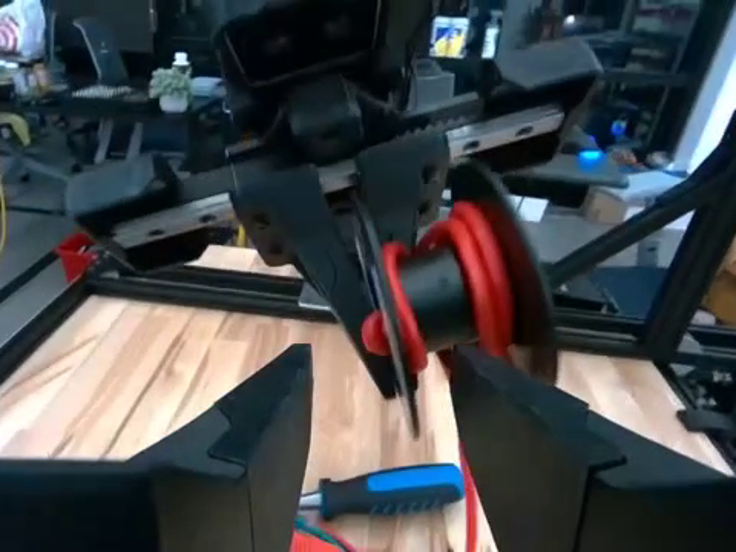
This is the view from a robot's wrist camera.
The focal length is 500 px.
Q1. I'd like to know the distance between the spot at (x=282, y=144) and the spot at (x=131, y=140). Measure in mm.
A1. Around 2814 millimeters.

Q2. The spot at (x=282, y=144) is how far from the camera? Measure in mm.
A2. Around 166 millimeters.

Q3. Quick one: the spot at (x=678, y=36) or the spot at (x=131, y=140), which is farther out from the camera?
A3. The spot at (x=678, y=36).

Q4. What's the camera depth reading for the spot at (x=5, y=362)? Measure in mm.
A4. Around 483 millimeters.

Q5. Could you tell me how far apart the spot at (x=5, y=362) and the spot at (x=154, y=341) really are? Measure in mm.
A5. Around 151 millimeters.

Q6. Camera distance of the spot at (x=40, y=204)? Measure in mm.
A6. Around 2820 millimeters.

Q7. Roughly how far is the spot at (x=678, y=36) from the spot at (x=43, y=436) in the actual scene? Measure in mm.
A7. Around 3907 millimeters.

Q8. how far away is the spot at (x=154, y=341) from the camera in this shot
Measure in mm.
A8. Around 564 millimeters.

